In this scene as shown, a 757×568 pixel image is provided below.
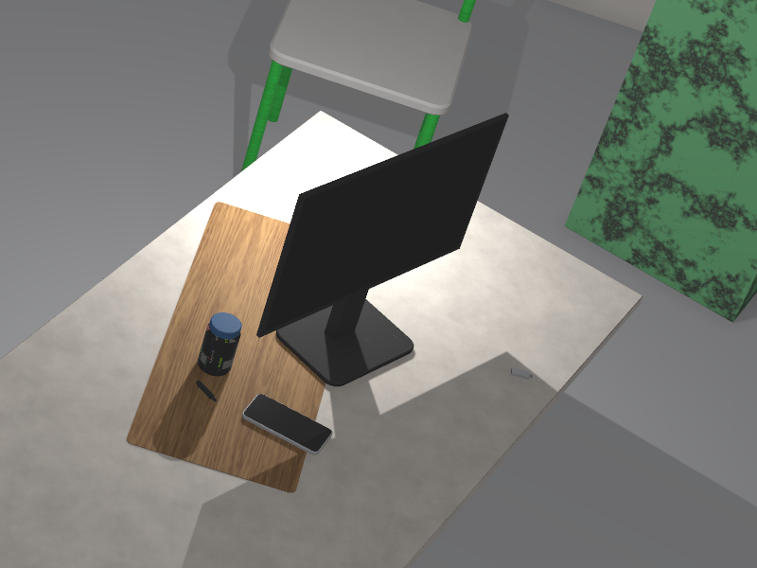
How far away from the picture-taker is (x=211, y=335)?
3782 mm

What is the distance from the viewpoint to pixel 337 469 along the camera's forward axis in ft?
12.282

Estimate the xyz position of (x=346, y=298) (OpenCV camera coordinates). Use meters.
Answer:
(-0.056, 0.026, 3.886)

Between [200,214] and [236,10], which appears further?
[236,10]

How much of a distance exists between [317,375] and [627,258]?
72.56 inches

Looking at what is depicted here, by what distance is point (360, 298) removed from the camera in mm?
3946

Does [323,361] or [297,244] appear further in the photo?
[323,361]

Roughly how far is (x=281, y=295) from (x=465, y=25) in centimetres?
180.8

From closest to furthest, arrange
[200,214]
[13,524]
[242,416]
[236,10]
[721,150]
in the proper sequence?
[13,524], [242,416], [200,214], [721,150], [236,10]

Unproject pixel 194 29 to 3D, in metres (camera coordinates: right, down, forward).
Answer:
(-0.489, -0.674, 5.867)

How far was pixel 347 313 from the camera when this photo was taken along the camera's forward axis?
394.7 cm

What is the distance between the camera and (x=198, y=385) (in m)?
3.799

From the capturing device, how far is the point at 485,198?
221.92 inches

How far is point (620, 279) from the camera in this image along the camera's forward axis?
5.525 meters

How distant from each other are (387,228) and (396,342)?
27.5cm

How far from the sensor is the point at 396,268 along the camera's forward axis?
12.954 ft

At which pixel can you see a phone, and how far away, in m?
(287, 424), 3.780 m

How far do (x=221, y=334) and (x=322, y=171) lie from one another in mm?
686
